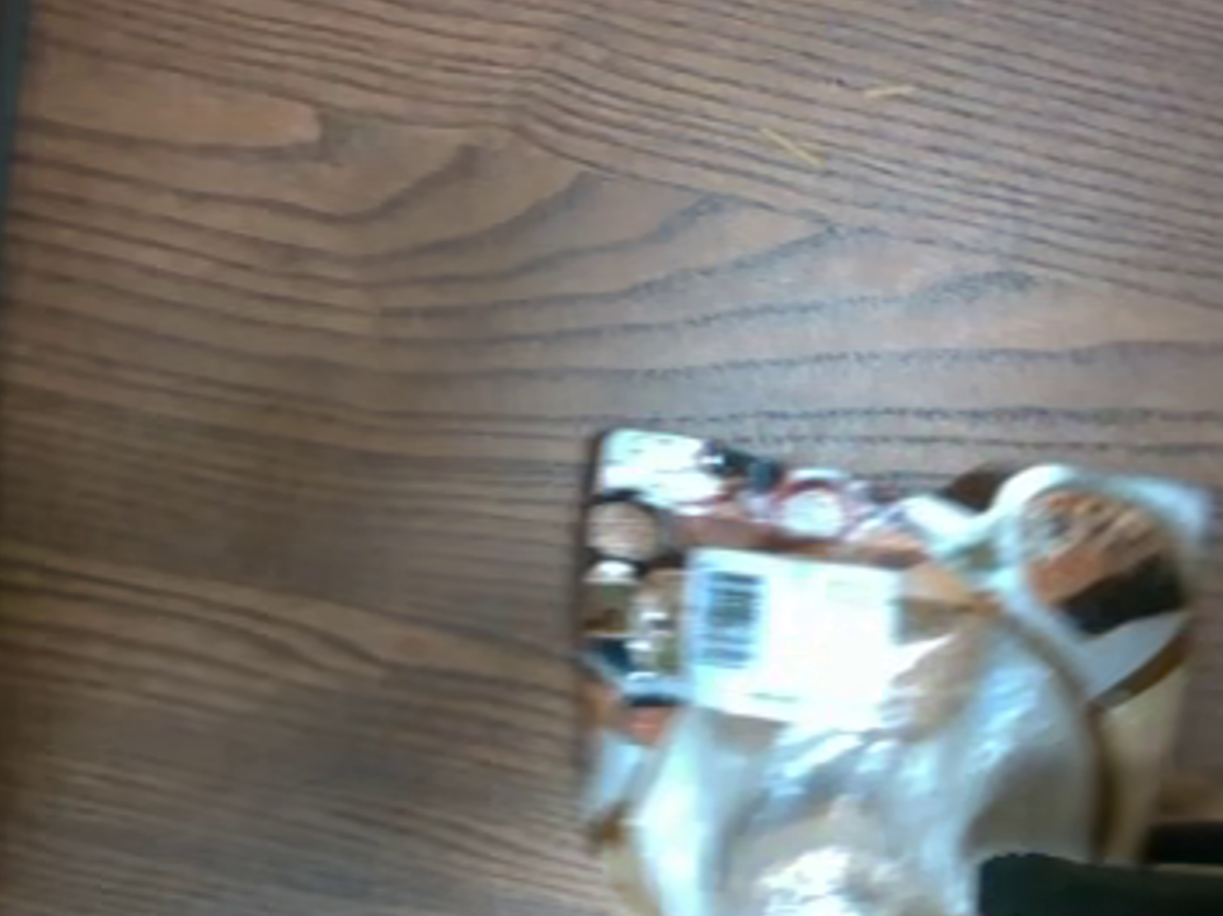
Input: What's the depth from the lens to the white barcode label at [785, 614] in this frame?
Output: 0.29 metres
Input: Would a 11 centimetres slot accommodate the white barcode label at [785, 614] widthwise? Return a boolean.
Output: True
